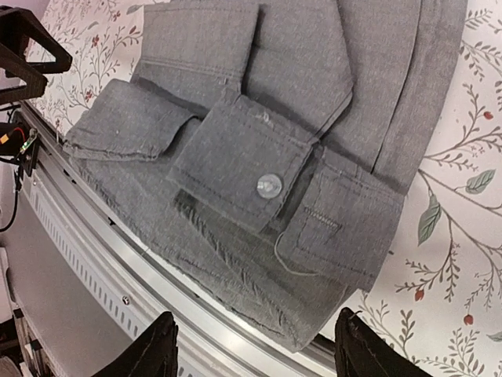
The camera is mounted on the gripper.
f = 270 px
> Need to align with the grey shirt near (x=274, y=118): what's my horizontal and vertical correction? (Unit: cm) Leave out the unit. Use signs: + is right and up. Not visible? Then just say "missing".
+1, +6
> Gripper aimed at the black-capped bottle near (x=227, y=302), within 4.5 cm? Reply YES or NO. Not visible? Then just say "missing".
missing
